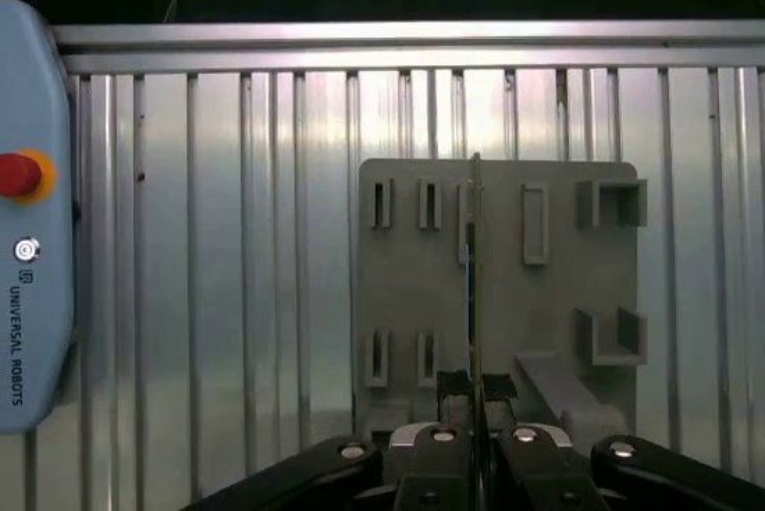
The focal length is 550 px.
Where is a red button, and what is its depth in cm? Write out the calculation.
Position in the image: (17, 173)
Edge pixels: (18, 155), (18, 195)
Size in pixels = 195 - 155 = 40 px
True size ≈ 2.6 cm
Depth = focal length * true size / size in pixels = 550 * 2.6 / 40 = 35.8 cm
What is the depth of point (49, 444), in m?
0.397
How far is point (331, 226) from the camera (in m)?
0.411
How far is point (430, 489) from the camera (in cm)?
8.8
